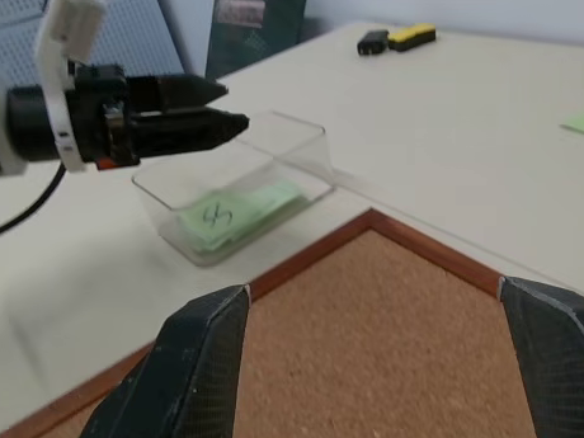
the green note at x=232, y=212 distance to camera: 404 millimeters.
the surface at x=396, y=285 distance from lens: 309 millimeters.
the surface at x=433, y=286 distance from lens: 301 millimeters.
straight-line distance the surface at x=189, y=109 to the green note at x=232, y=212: 97 millimeters.
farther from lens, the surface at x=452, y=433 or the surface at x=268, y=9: The surface at x=268, y=9.
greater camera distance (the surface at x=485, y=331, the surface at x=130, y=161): The surface at x=130, y=161.
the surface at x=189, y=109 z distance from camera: 336 millimeters.
